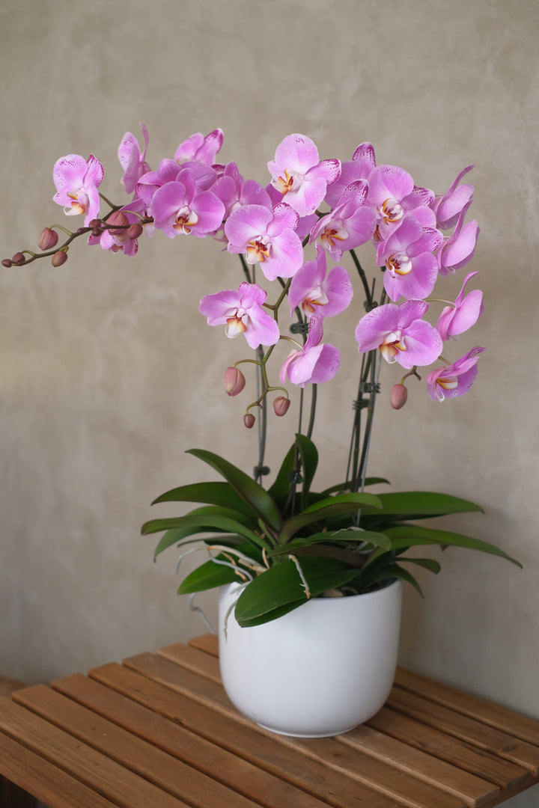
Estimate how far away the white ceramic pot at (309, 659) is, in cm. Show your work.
Opposite edges: (219, 659), (396, 659)
Physical span ≈ 24.2 cm
Span in the image = 396 − 219 = 177 px
Focal length ≈ 750 px
Depth = focal length × physical span / span in the image = 750 × 24.2 / 177 = 102.5 cm
